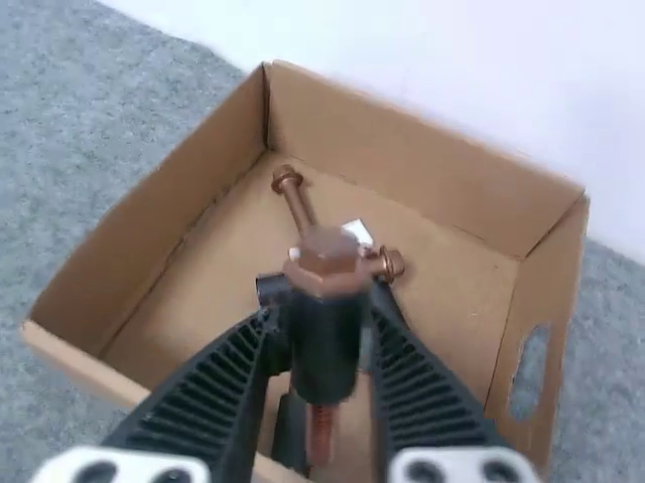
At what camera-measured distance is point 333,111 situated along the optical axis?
0.856 ft

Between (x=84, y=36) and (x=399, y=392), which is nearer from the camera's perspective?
(x=399, y=392)

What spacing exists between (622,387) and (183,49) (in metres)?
0.371

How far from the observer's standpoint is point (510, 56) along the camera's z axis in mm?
257

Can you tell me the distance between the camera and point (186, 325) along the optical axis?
0.233m

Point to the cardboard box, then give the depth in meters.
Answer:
(423, 171), 0.267 meters

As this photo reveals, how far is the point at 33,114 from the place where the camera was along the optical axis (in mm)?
295

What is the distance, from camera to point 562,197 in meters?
0.241

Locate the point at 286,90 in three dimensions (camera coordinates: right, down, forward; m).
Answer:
(-0.026, -0.088, 0.263)

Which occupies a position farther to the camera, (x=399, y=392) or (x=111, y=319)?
(x=111, y=319)

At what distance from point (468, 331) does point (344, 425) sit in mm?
88

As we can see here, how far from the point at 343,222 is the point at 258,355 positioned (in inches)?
7.12

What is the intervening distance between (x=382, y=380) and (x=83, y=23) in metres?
0.380

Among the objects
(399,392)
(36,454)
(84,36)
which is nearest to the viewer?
(399,392)

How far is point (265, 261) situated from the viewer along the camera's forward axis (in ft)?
0.851

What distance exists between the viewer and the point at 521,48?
252 millimetres

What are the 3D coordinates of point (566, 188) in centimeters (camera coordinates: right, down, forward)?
(12.2, -2.8, 23.7)

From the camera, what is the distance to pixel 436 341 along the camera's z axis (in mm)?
249

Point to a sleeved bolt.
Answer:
(325, 267)
